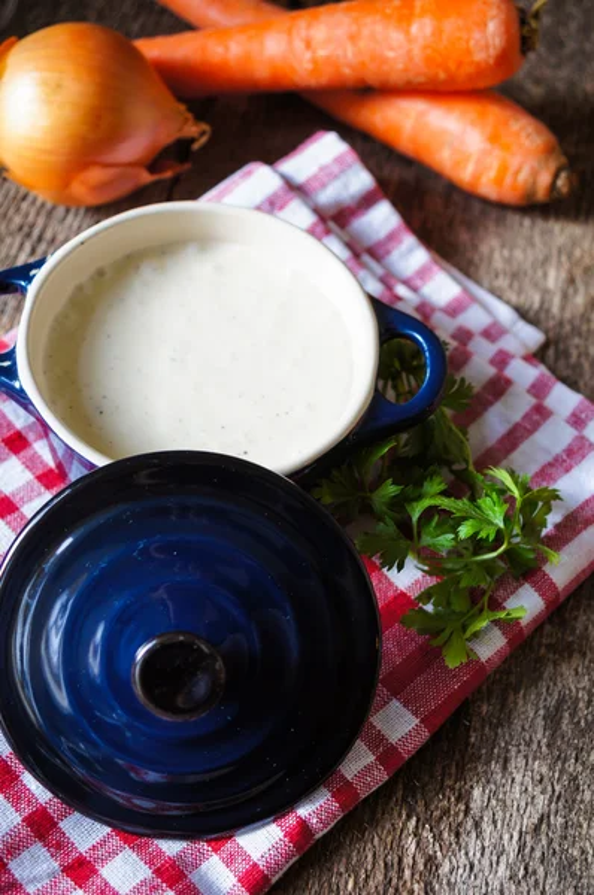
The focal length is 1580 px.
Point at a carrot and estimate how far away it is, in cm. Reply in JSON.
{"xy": [466, 139], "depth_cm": 59.5}
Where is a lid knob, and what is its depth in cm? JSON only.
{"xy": [178, 676], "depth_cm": 39.4}
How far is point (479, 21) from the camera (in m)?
0.571
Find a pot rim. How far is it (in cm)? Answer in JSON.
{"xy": [199, 209], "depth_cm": 50.2}
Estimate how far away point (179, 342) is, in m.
0.493
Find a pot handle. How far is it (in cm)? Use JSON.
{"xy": [429, 390], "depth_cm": 47.9}
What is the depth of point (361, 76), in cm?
59.5
